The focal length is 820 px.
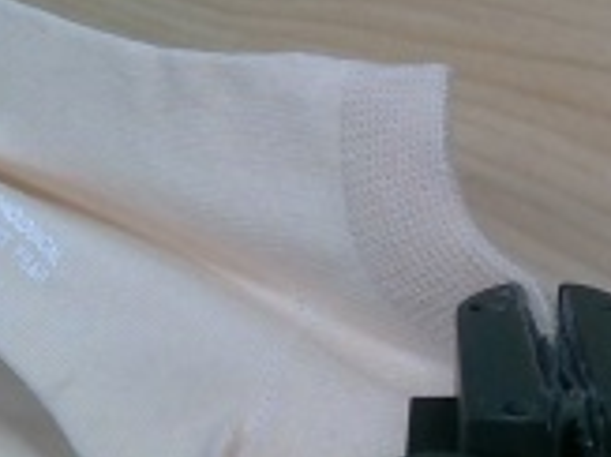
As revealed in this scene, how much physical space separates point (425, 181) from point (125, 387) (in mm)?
50

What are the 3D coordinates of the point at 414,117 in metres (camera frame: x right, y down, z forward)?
(0.016, -0.016, 0.121)

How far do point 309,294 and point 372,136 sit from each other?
25 mm

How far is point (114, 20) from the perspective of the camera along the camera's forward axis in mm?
324

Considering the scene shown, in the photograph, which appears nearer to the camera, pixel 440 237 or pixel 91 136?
pixel 440 237

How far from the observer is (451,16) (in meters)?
0.247

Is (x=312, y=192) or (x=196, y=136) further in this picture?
(x=196, y=136)

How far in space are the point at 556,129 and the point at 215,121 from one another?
9.7cm

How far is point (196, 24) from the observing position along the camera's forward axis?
0.300m

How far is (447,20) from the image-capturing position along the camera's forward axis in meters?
0.247

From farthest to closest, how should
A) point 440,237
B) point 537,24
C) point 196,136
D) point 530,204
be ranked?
point 537,24
point 530,204
point 196,136
point 440,237

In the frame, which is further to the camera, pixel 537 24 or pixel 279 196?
pixel 537 24

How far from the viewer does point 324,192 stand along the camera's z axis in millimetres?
124

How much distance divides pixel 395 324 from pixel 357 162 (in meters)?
0.026

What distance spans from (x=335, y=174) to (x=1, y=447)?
13.0cm

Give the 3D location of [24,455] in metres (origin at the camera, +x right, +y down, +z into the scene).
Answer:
(-0.065, 0.054, 0.204)

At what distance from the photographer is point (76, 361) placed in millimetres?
123

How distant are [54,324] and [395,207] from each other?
5.5cm

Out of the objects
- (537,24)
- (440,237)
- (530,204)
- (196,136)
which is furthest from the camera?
(537,24)

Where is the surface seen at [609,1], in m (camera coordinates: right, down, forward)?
(0.085, -0.064, 0.223)

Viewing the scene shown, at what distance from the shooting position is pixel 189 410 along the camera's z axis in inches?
4.24

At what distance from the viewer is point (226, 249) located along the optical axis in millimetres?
130

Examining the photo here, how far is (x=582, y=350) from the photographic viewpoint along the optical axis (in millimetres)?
83
